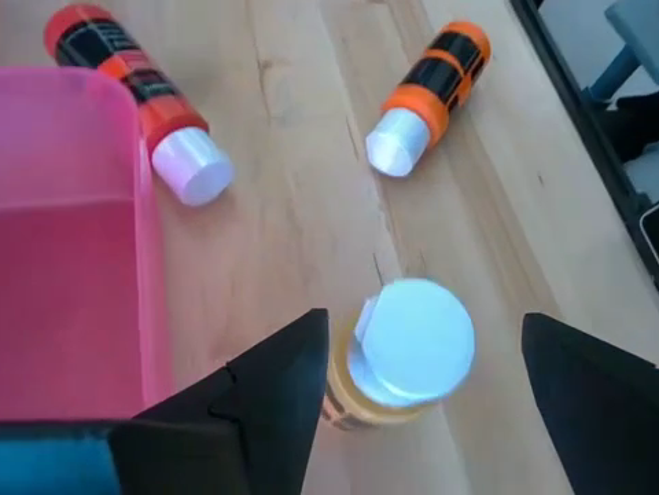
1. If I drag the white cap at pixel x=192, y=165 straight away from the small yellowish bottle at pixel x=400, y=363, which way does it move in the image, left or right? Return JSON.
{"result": "left"}
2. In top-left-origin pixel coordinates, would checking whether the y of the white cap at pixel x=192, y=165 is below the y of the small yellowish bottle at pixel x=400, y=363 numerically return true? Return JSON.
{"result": "yes"}
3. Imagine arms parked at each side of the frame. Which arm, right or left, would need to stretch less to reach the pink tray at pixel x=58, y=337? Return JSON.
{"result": "left"}
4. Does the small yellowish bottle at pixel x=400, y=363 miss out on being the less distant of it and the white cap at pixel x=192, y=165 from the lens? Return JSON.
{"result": "no"}
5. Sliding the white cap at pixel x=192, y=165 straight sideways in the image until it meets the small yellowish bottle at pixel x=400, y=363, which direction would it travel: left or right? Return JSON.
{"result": "right"}
